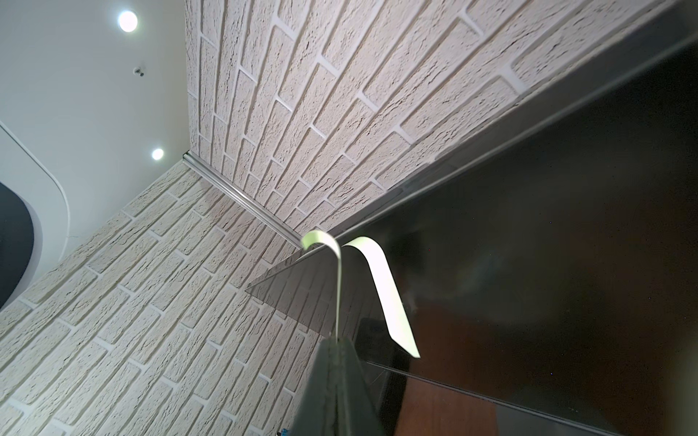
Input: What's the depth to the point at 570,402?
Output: Close to 24.3 cm.
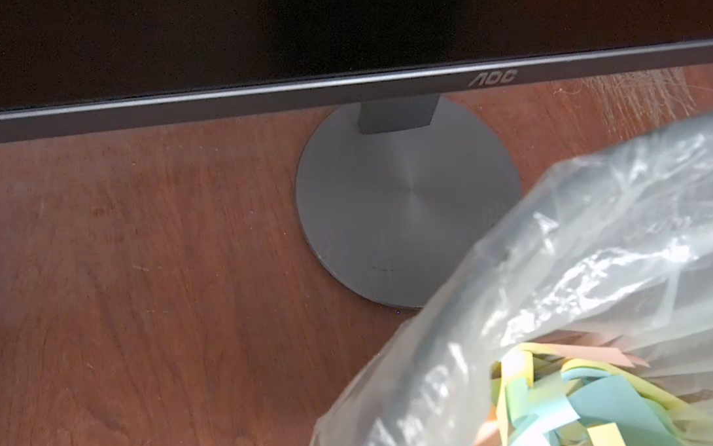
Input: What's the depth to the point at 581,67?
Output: Close to 21.8 cm.
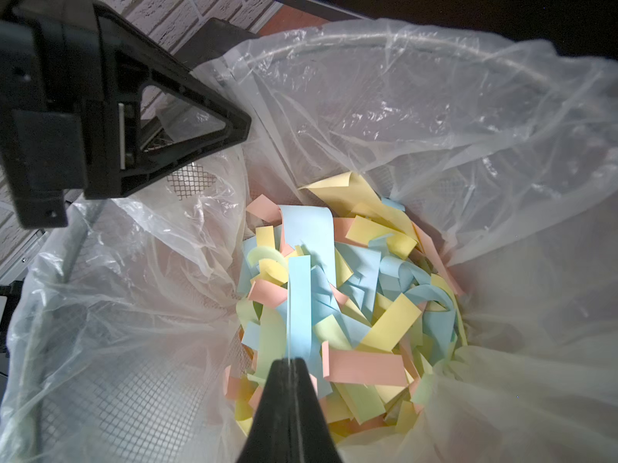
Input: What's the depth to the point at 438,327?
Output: Close to 20.3 cm.
